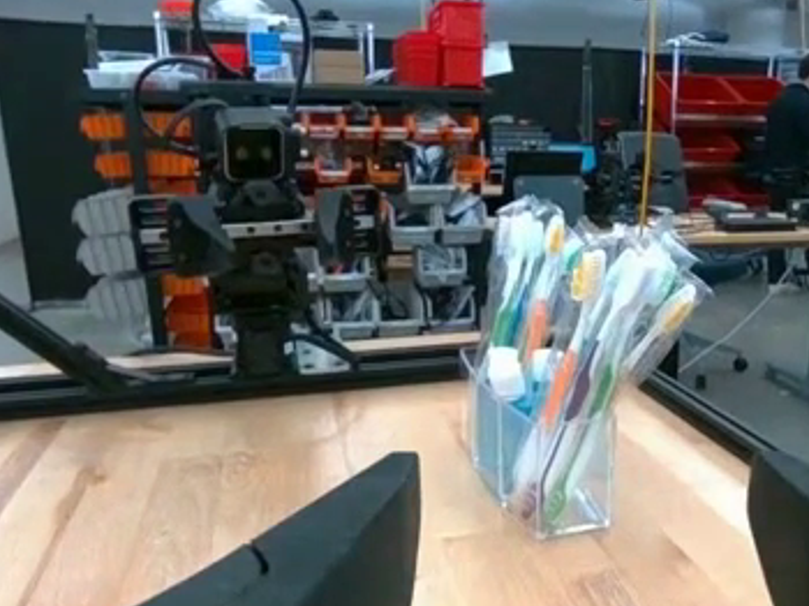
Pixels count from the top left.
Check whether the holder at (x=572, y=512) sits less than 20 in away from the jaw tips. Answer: Yes.
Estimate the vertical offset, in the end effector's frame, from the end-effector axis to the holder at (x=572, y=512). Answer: Down 8.3 in.
